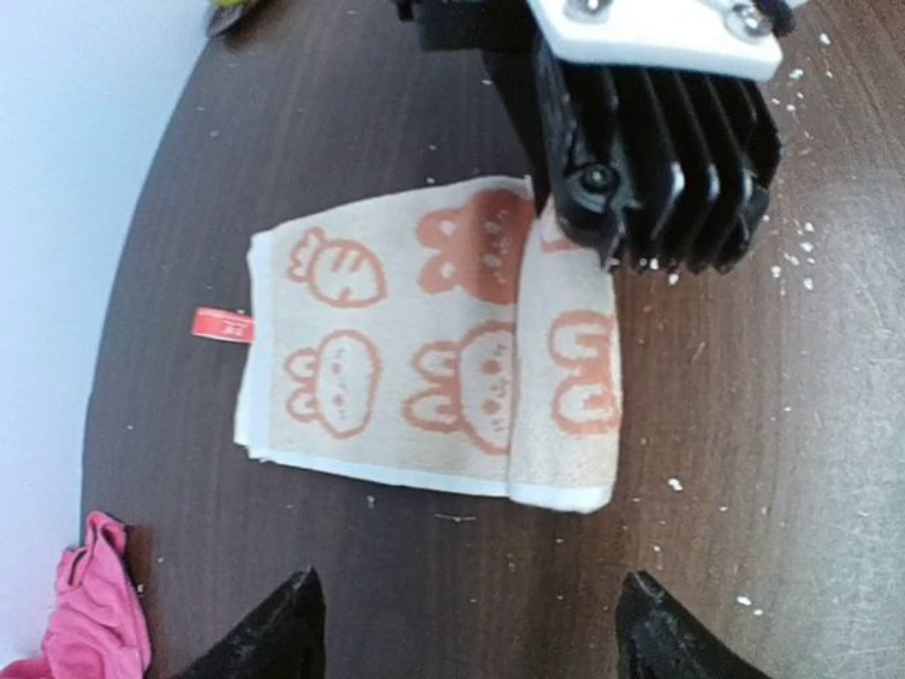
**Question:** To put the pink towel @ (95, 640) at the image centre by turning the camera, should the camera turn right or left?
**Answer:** left

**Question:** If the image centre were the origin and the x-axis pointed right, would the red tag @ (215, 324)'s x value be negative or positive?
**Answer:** negative

